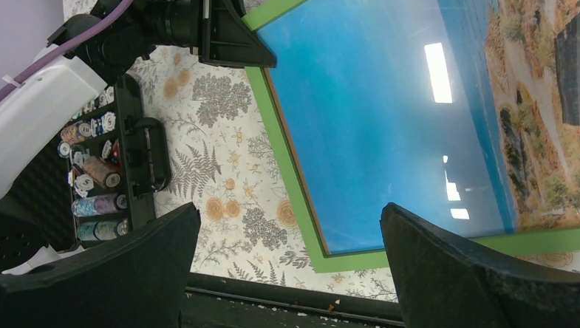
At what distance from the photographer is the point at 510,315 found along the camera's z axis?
0.194ft

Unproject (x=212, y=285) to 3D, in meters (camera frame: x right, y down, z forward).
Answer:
(-0.134, 0.210, 0.546)

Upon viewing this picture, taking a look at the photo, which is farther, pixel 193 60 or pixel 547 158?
pixel 193 60

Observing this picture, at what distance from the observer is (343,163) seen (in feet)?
1.244

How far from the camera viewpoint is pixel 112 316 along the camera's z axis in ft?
0.253

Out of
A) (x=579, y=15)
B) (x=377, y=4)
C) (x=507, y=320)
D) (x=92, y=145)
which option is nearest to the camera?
(x=507, y=320)

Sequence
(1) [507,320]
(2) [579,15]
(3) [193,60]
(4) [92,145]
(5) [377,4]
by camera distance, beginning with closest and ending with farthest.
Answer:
(1) [507,320] → (2) [579,15] → (5) [377,4] → (3) [193,60] → (4) [92,145]

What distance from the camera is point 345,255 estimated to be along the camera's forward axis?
1.290 ft

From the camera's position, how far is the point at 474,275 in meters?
0.071

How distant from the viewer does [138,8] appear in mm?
375

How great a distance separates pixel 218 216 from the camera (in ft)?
1.744

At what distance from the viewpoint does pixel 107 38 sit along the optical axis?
13.93 inches

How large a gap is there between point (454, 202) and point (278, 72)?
24.8 centimetres

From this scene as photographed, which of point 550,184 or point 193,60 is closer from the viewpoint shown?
point 550,184

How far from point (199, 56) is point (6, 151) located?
8.94 inches

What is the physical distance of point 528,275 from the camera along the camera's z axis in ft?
0.201

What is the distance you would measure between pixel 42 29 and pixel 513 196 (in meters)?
1.038

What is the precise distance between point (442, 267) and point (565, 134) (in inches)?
10.82

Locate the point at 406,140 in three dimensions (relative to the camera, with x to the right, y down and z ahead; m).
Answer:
(0.128, -0.025, 0.349)

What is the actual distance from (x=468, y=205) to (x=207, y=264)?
1.364 ft

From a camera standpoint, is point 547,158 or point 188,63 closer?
point 547,158

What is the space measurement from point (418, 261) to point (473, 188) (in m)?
0.259

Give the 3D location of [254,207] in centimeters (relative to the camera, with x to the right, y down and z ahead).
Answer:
(-5.5, 6.7, 49.0)
